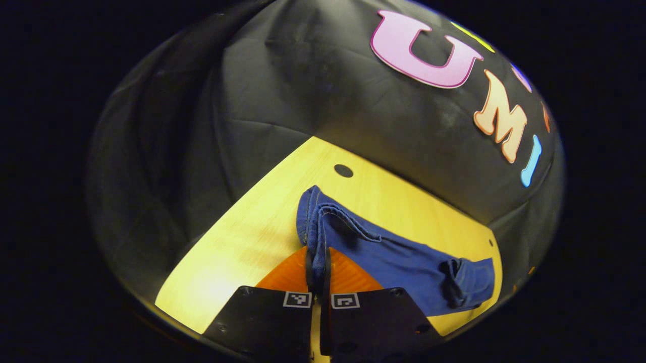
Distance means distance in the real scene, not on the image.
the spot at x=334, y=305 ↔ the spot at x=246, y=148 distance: 59.3 centimetres
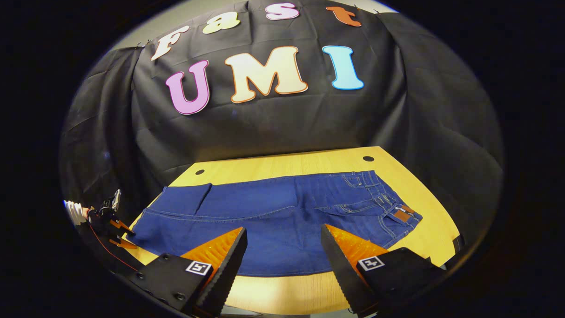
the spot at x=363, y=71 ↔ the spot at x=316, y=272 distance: 91.1 centimetres
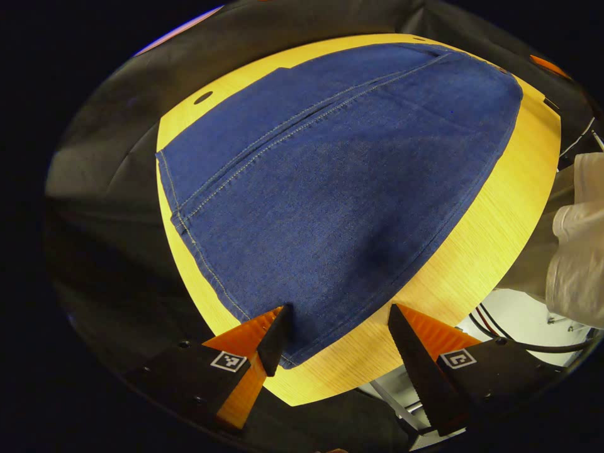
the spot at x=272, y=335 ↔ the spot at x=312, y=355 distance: 5.6 centimetres
